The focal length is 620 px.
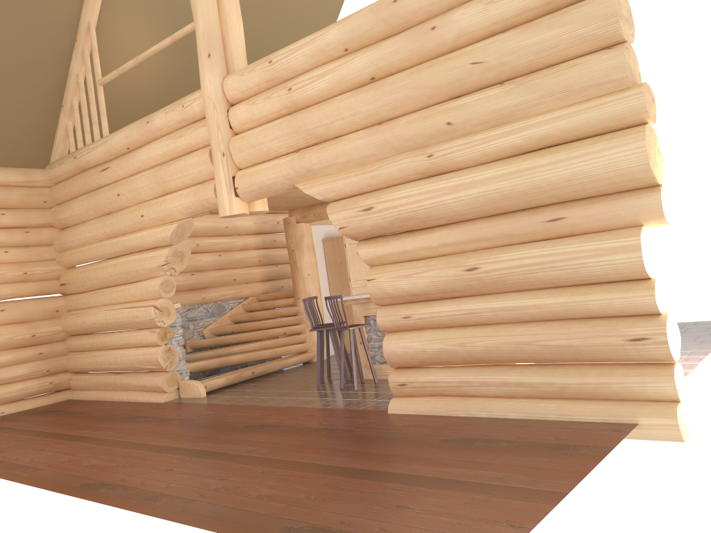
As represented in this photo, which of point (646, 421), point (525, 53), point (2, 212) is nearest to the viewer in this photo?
point (646, 421)

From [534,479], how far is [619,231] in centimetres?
232

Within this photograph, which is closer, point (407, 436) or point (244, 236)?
point (407, 436)

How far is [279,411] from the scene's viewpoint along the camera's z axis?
7.72 metres

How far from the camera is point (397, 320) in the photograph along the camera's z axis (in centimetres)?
671

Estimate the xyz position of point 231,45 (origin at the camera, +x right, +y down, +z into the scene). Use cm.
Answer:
(-173, -309, 860)

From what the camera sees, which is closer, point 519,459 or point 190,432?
point 519,459

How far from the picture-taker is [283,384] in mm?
9842

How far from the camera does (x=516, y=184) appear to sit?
5672 mm

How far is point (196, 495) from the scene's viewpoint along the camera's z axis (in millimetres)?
4848

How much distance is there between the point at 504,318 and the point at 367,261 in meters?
1.79

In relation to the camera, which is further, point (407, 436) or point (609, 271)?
point (407, 436)

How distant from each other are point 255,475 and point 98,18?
9.16m

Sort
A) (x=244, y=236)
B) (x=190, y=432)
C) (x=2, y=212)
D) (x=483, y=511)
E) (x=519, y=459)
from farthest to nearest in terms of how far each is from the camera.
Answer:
(x=244, y=236), (x=2, y=212), (x=190, y=432), (x=519, y=459), (x=483, y=511)

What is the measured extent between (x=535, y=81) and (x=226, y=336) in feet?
26.1

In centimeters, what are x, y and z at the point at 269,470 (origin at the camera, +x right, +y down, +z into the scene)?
(-74, 174, 525)

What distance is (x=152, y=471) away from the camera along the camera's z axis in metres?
5.74

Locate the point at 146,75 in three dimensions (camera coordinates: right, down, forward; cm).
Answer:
(-411, -377, 1212)

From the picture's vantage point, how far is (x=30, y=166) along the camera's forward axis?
11.5 meters

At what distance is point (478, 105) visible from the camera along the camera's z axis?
592 cm

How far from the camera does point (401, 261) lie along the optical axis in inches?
268

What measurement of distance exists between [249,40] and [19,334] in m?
7.52

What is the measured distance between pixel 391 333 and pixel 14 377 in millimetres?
7700
